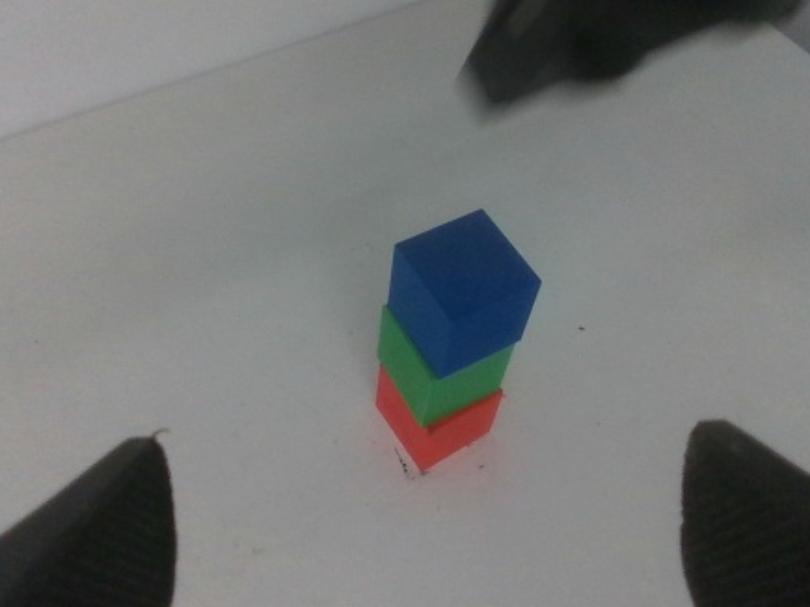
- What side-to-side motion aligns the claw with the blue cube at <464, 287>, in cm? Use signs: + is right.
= 2.5
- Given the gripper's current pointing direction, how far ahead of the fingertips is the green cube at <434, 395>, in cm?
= 26.6
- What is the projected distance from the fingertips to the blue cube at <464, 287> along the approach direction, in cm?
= 24.9
